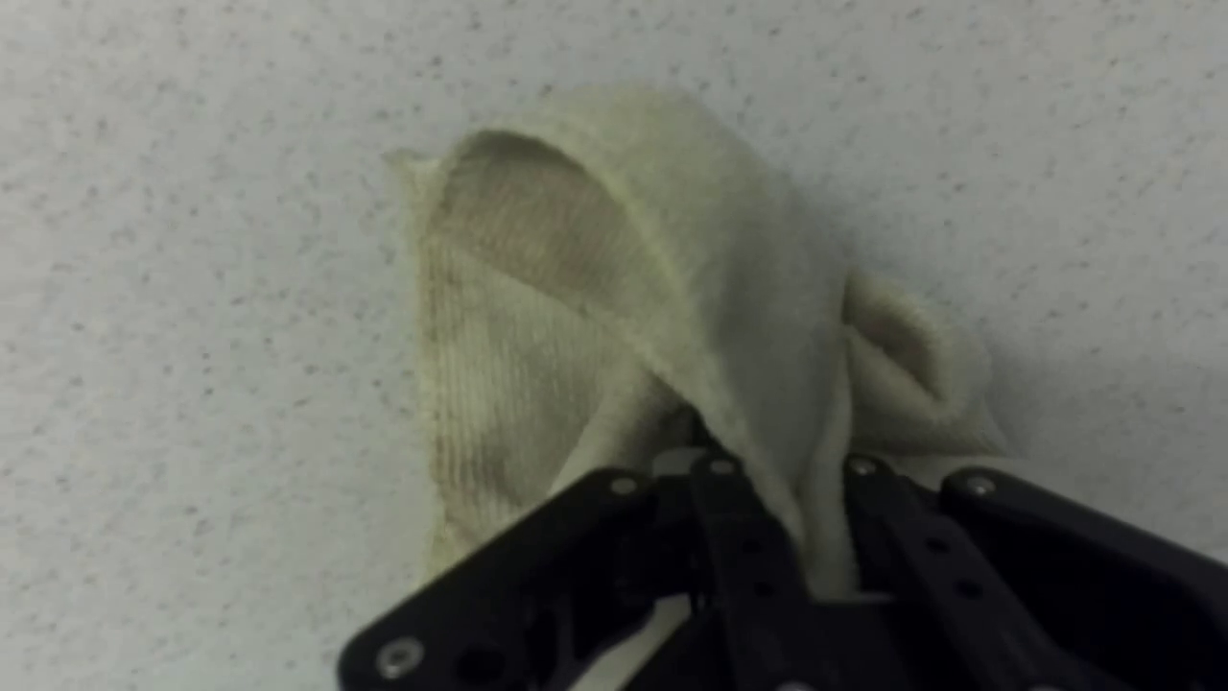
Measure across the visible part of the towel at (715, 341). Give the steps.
Physical size ≈ 12.2 cm
Edges: (417, 368), (953, 320)
Size in the image = √((953 − 417)² + (368 − 320)²) = 538 px
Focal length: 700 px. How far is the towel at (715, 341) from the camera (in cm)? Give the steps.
Depth = focal length × physical size ÷ size in the image = 700 × 12.2 ÷ 538 = 15.9 cm
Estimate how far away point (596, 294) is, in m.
0.153
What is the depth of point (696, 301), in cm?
13.0
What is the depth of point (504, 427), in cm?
16.9
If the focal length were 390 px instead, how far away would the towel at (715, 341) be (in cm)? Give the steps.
Depth = focal length × physical size ÷ size in the image = 390 × 12.2 ÷ 538 = 8.8 cm
